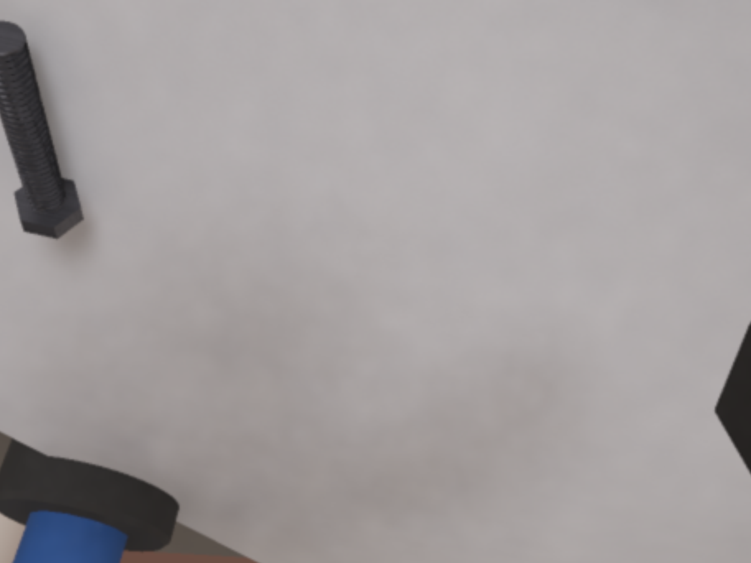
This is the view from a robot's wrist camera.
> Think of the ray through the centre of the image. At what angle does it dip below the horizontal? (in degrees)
32°
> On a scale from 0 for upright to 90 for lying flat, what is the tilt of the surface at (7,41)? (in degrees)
0°
